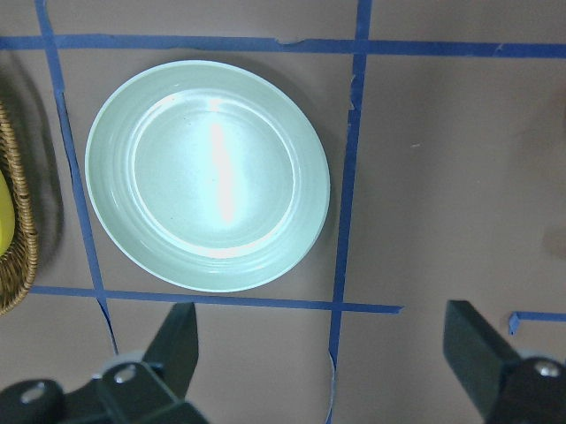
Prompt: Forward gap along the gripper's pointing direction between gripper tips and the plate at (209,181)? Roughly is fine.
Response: about 20 centimetres

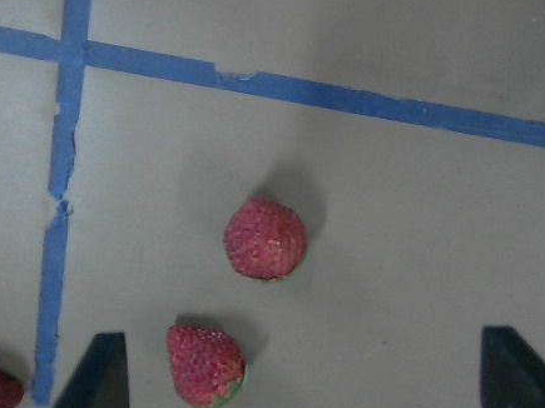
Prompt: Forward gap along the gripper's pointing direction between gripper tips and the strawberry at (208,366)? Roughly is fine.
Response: about 7 centimetres

